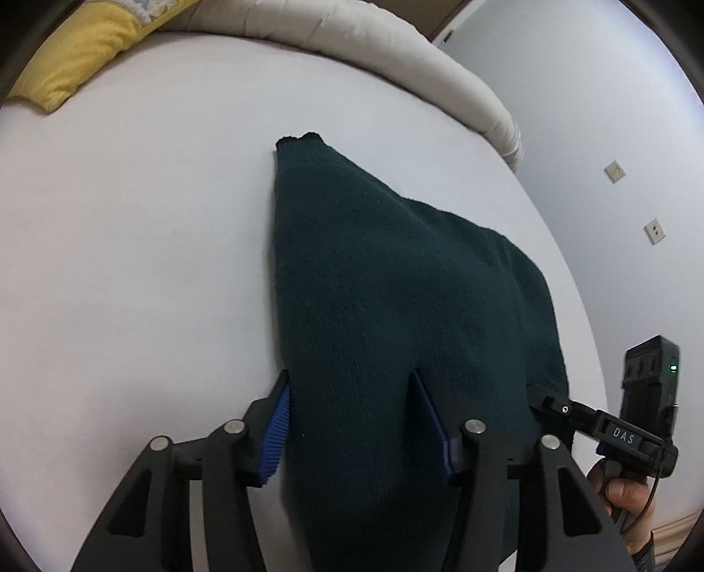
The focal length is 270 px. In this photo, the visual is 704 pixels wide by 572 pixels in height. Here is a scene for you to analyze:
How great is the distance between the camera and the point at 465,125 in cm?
49.7

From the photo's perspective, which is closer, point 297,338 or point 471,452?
point 471,452

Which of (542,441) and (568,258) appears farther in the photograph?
(568,258)

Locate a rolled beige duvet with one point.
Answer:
(352,39)

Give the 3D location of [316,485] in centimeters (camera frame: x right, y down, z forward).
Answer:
(-1.4, 7.5, 9.1)

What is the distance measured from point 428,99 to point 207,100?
19.09 inches

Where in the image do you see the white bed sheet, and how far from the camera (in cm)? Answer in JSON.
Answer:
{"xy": [131, 242], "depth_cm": 10.1}

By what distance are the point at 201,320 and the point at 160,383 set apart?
3.5cm

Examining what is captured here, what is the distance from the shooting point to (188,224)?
0.12 meters

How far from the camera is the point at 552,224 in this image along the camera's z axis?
948 mm

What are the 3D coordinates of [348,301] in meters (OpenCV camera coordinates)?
(-0.002, 0.000, 0.118)

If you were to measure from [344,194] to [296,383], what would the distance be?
108mm

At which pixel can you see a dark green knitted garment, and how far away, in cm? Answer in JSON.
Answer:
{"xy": [387, 286], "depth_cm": 13.0}

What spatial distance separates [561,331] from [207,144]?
1.411ft

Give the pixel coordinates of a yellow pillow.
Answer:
(83, 48)

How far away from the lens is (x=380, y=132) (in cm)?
26.5

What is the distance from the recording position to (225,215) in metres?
0.13

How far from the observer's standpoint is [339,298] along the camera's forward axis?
11.8 cm

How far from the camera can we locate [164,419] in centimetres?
8.1

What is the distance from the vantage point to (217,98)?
174 millimetres

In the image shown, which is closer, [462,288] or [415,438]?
[415,438]
